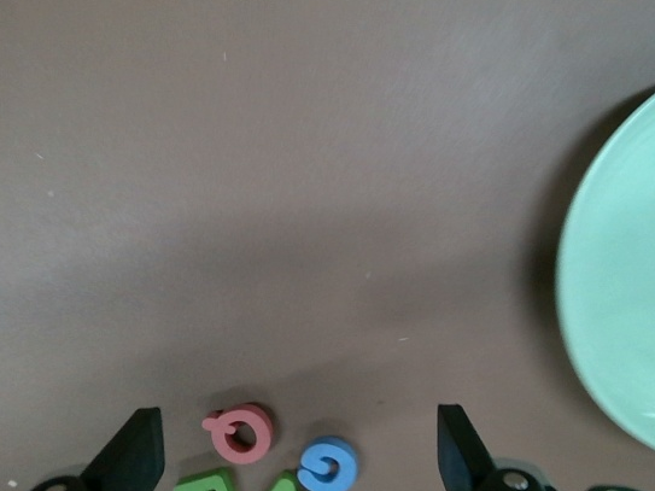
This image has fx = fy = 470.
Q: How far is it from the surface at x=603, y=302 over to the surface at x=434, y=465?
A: 12.5 centimeters
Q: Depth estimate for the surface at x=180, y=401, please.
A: 26.4 centimeters
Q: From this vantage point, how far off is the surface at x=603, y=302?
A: 23.2 centimeters
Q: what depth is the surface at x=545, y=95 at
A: 22.7 centimeters
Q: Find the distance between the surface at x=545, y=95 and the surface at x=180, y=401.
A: 25.3 centimeters
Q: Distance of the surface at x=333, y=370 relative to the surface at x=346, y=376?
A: 0.8 centimeters
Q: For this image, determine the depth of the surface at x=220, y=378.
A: 26.0 centimeters
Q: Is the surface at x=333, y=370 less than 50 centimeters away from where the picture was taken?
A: Yes
